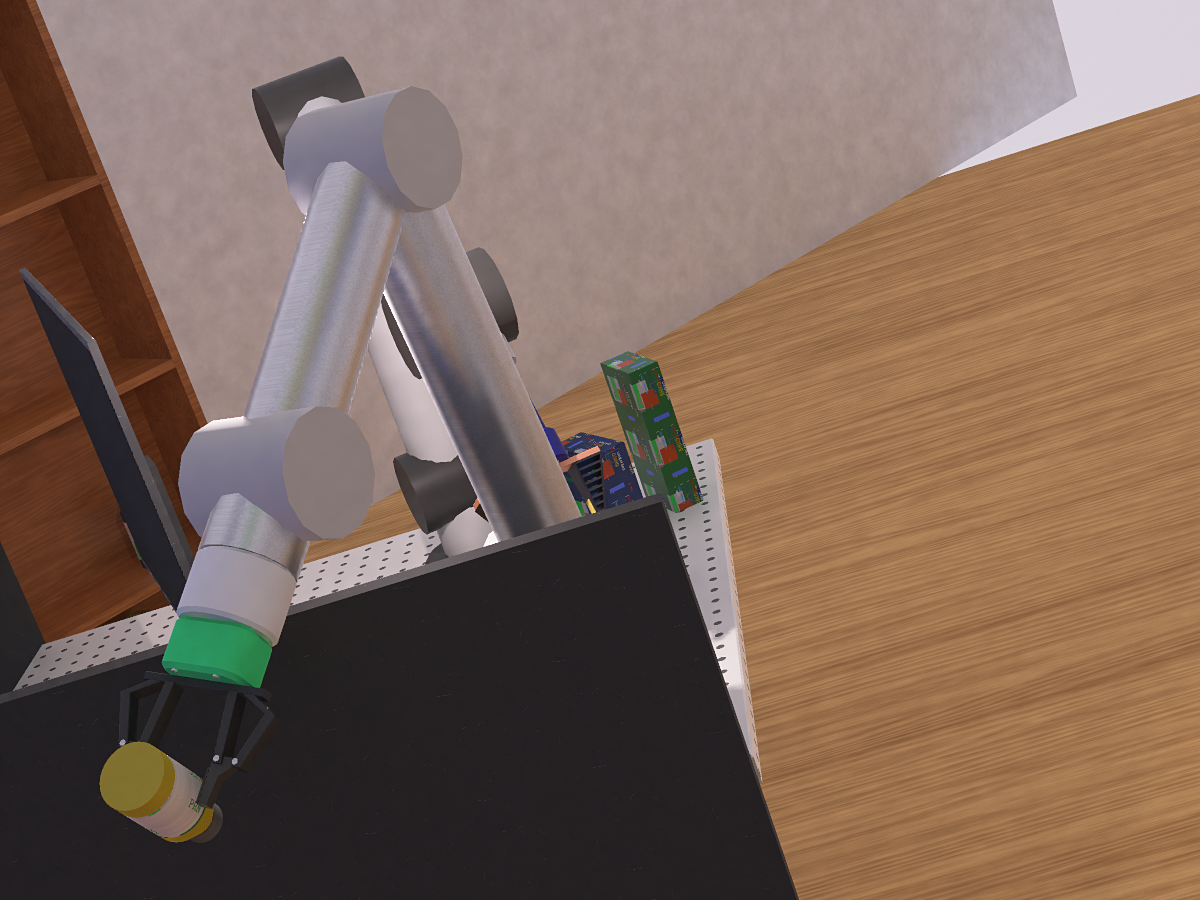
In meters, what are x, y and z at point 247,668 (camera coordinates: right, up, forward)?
(-0.245, -0.152, 1.497)

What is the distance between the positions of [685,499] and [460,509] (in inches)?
10.01

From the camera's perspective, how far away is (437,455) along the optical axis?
2.372m

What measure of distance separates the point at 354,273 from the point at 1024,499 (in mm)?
2605

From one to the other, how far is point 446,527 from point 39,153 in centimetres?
120.1

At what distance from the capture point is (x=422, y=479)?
2364mm

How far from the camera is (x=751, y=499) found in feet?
14.749

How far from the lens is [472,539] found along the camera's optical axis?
240.2 cm

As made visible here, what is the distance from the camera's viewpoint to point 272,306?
5121mm

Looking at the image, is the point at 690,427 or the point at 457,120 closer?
the point at 690,427

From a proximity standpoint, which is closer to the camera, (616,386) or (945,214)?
(616,386)

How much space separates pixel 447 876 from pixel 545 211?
159.94 inches

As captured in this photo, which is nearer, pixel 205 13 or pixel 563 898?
pixel 563 898

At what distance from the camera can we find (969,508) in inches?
160.28

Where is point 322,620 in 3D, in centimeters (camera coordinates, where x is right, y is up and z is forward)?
(-20.8, -12.8, 161.3)

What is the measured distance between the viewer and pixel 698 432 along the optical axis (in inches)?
197.77

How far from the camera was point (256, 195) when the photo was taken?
16.675 ft

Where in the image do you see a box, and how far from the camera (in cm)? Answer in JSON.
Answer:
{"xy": [652, 430], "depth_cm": 239.4}
